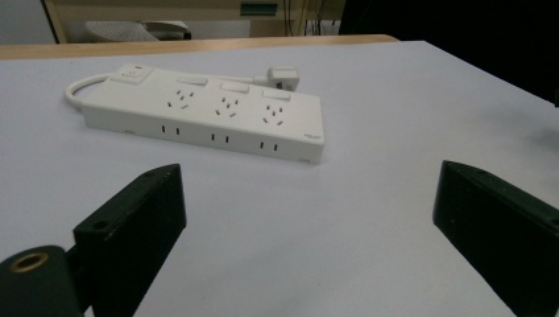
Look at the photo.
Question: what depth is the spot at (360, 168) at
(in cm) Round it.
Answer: 28 centimeters

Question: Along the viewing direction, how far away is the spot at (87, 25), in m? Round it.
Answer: 1.65 meters

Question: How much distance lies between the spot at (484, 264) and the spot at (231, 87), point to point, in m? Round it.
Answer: 0.26 meters

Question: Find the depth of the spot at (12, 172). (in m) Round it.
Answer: 0.21 meters

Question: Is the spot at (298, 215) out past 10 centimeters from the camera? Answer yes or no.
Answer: Yes

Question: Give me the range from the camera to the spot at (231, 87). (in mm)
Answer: 297 millimeters

